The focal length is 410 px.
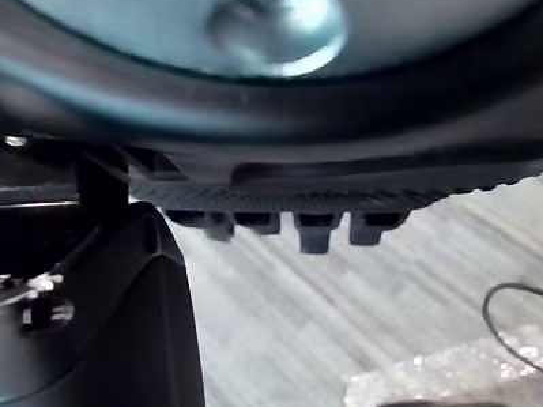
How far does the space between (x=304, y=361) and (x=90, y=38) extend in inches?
24.82

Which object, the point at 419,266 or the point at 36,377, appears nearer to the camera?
the point at 36,377

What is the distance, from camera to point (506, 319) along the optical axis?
1.832 feet

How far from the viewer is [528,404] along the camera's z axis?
52.3 cm

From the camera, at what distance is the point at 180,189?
0.071 metres

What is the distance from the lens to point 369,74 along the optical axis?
54 millimetres

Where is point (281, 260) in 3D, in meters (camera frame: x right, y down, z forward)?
(0.015, 0.095, 0.674)

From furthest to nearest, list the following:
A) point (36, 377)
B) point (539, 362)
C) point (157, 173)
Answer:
point (539, 362) > point (157, 173) > point (36, 377)

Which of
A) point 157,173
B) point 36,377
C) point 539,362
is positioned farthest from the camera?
point 539,362

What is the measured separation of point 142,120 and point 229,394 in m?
0.667

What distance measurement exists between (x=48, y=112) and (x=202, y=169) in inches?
0.87

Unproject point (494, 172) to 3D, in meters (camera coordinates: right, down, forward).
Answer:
(0.036, -0.005, 0.069)

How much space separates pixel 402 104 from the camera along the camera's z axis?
0.055 metres

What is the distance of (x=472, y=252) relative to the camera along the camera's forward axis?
1.951ft

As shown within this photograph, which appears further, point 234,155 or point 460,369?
point 460,369

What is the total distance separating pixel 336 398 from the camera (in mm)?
588

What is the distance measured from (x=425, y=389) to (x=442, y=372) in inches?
1.37

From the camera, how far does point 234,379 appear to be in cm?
63.9

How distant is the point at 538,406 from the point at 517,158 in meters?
0.609

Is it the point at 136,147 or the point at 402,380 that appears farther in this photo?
the point at 402,380

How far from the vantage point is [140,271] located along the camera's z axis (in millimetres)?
62

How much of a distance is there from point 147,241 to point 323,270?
1.978 ft

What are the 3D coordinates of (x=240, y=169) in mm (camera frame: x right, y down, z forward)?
(-5, -5, 66)
